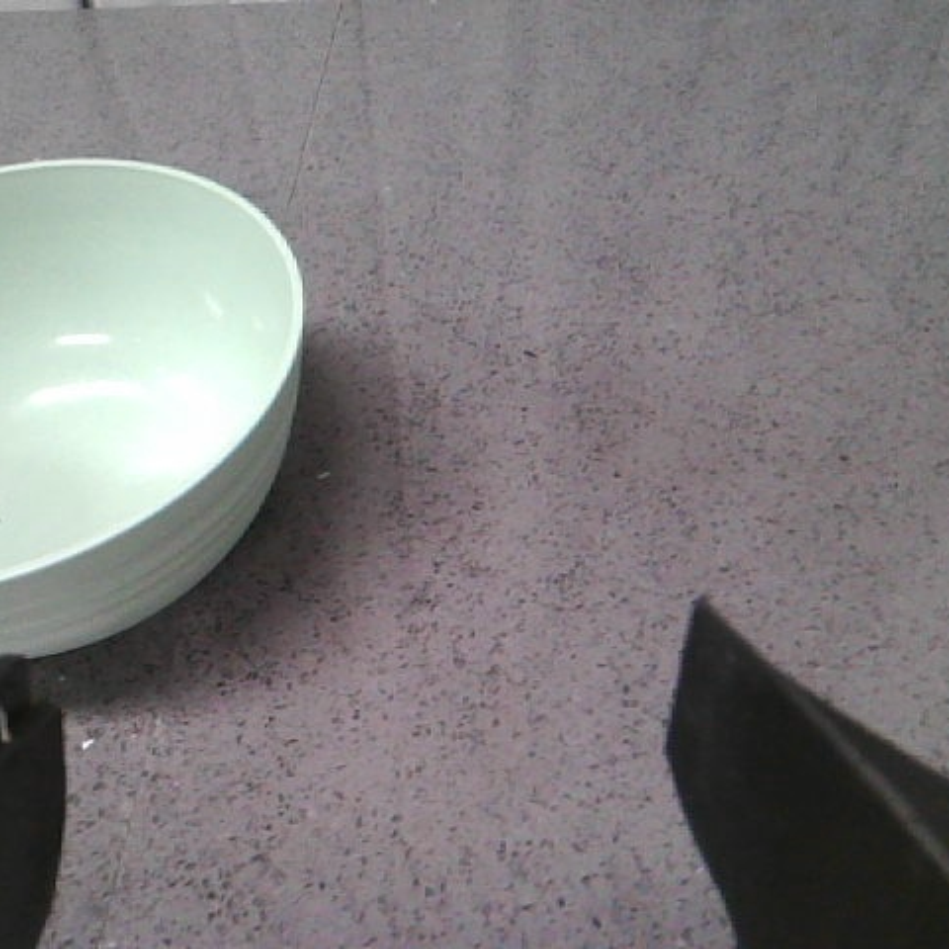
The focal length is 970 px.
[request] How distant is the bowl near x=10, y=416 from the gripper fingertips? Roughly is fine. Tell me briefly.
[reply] 311 millimetres, roughly.
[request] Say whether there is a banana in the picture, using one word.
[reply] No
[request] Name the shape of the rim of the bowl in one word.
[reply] Round
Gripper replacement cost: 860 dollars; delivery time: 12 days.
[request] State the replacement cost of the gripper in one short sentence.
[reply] The gripper replacement costs 860 dollars.
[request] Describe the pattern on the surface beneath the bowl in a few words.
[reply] Small dark speckles
